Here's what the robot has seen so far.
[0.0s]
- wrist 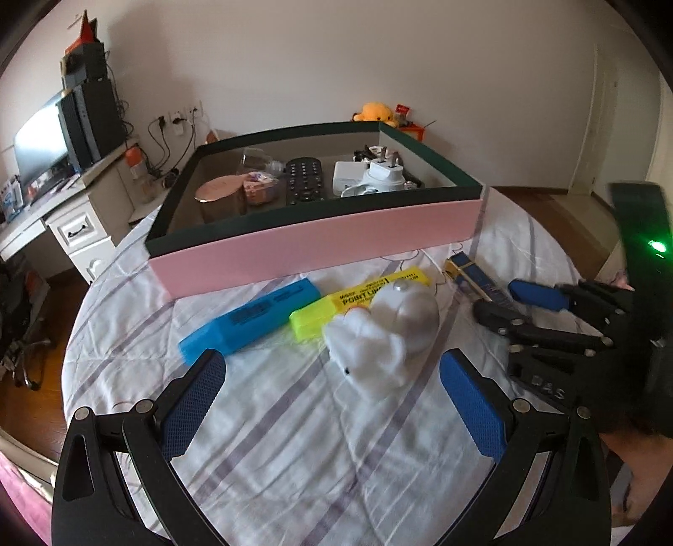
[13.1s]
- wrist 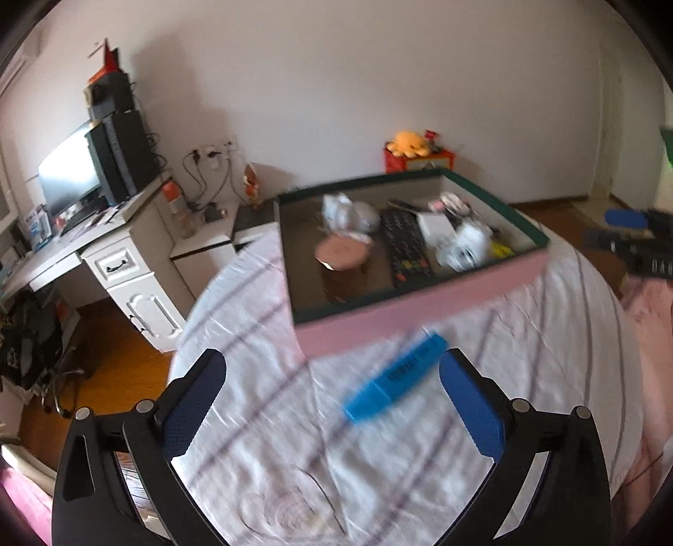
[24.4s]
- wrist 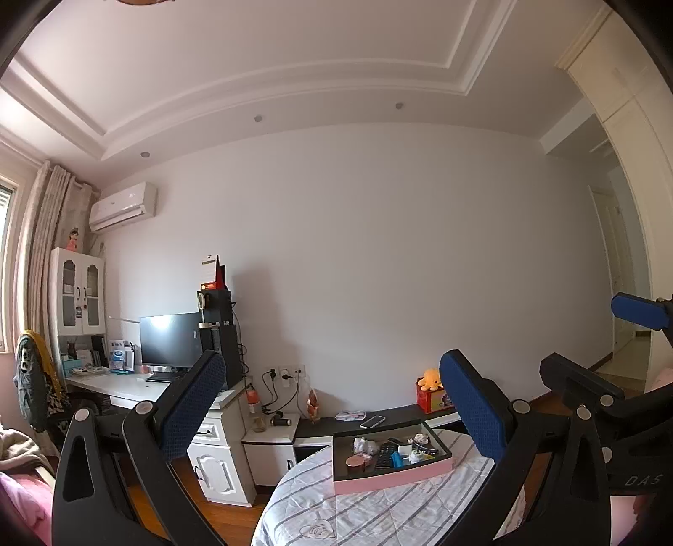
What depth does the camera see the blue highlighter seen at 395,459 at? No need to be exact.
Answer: 0.51m
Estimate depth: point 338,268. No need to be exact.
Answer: 1.68m
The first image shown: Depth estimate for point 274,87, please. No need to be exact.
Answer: 0.95m
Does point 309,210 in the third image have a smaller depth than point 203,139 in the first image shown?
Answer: No
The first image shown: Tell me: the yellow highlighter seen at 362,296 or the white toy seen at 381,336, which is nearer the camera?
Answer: The white toy
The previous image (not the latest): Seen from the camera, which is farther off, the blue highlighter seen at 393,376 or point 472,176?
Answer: Point 472,176
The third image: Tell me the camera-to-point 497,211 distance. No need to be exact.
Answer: 1.74m
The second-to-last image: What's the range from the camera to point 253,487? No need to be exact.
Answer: 0.13m
